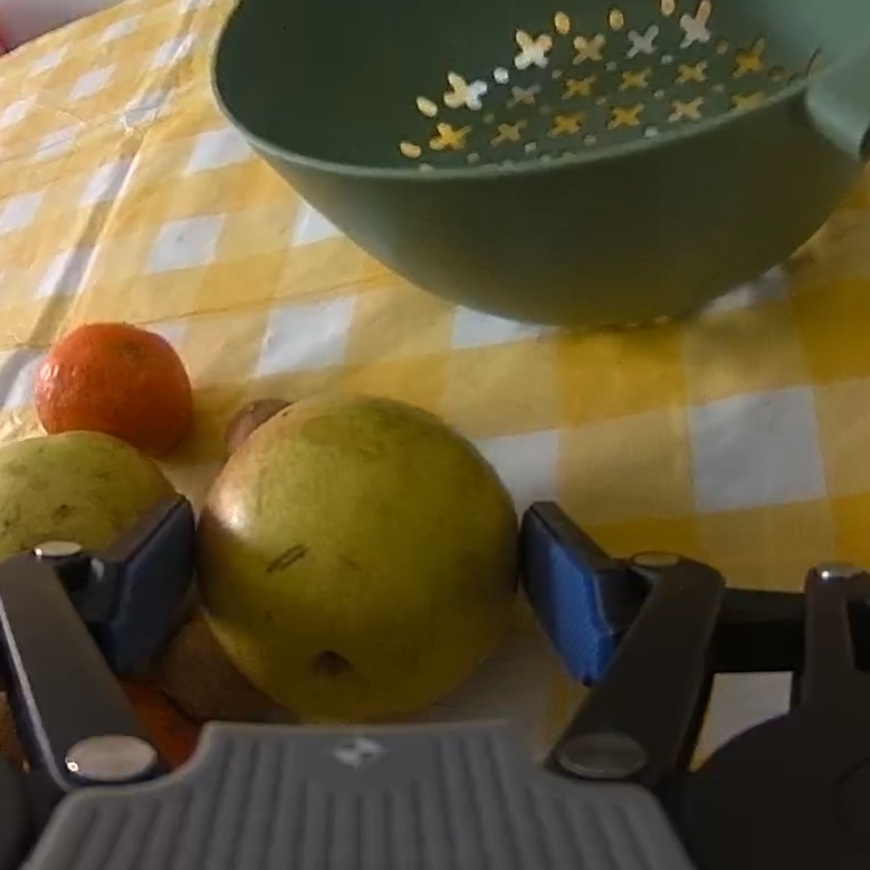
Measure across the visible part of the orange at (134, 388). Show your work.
Physical size: about 4.6 cm
Endpoints: (40, 368), (192, 401)
Size in pixels = sqrt((192 - 40)^2 + (401 - 368)^2) = 156 px
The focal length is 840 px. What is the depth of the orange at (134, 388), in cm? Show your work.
Depth = focal length * physical size / size in pixels = 840 * 4.6 / 156 = 24.8 cm
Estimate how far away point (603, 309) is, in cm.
18.8
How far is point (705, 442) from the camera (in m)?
0.183
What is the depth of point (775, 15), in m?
0.236
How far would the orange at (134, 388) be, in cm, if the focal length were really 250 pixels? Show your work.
Depth = focal length * physical size / size in pixels = 250 * 4.6 / 156 = 7.4 cm
